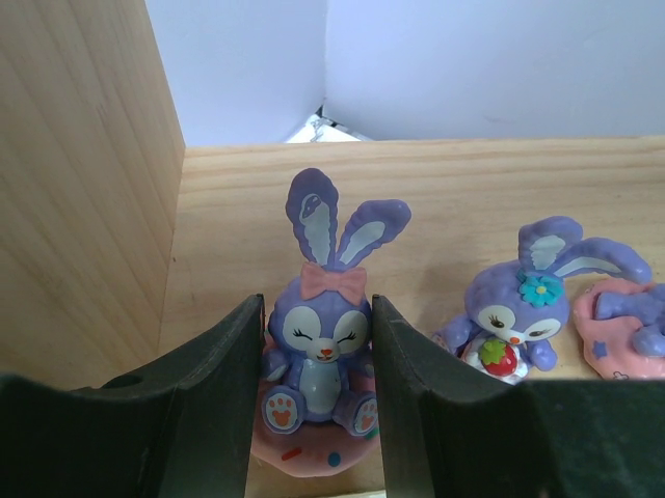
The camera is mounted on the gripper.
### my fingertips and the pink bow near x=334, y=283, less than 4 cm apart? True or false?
True

